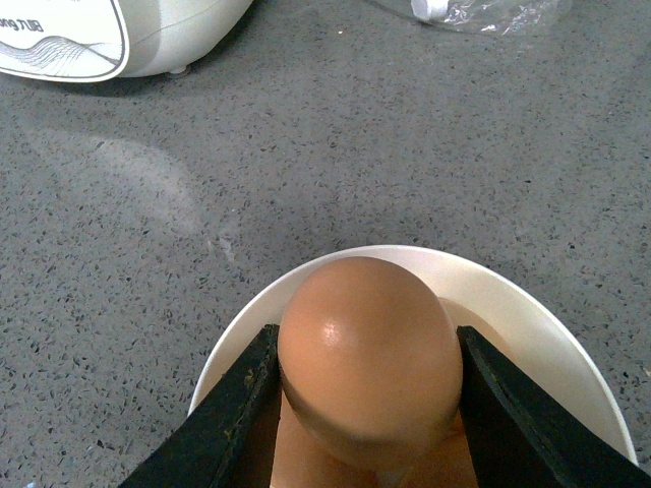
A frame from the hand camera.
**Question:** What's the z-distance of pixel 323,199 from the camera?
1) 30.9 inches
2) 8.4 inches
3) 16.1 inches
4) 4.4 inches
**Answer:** 2

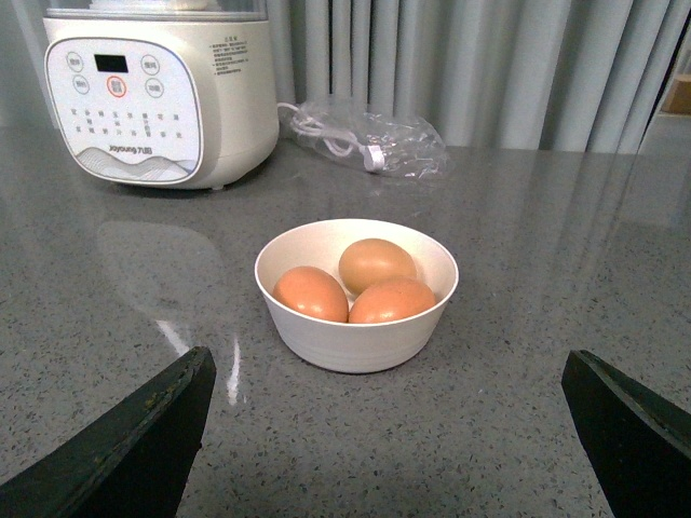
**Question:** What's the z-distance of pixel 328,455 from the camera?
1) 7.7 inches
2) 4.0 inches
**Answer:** 1

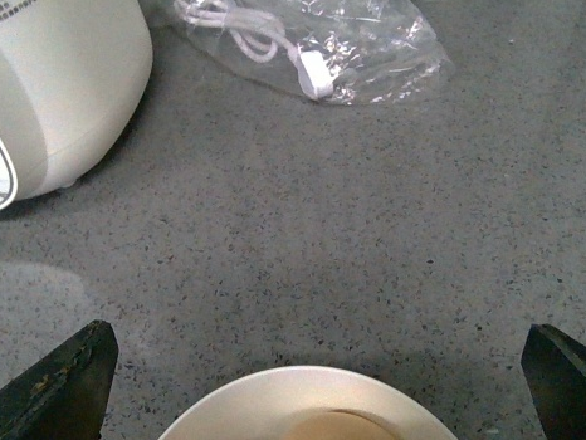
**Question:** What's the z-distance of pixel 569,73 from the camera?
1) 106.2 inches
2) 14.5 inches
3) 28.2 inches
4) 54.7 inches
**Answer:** 2

